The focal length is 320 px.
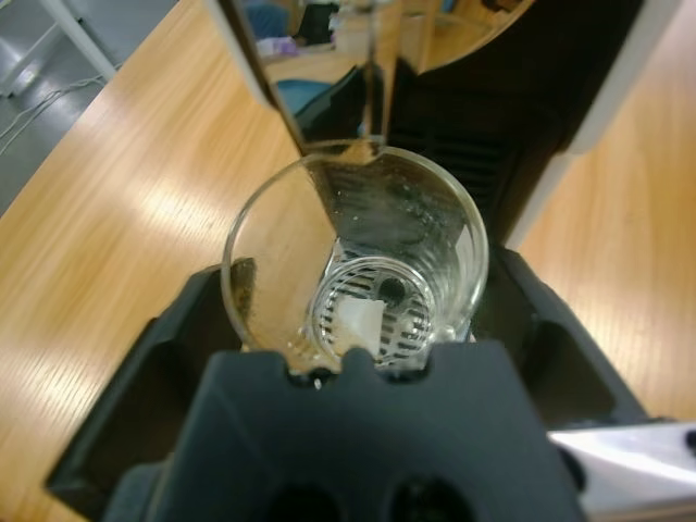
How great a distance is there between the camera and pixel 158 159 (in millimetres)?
276

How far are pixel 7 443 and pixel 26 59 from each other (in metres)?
3.06

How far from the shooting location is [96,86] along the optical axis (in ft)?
5.65

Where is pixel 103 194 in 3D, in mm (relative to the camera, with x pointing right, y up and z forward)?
(-213, 74, 271)

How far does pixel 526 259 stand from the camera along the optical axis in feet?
0.62

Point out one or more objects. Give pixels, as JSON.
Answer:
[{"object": "metal drip tray", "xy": [370, 310]}]

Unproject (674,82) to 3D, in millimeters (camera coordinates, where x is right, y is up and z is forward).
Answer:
(227, 142, 218)

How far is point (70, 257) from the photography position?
9.89 inches

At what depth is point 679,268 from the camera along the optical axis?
17.3cm

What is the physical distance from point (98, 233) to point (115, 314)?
0.261 ft

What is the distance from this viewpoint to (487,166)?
0.325 ft

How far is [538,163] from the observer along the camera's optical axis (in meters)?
0.09

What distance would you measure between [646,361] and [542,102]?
156 millimetres

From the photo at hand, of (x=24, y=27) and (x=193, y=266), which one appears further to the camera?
(x=24, y=27)

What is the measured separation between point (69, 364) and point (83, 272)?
7.0 cm

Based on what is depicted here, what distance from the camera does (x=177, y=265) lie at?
230 mm

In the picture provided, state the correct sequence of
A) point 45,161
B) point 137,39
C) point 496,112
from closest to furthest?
point 496,112 → point 45,161 → point 137,39
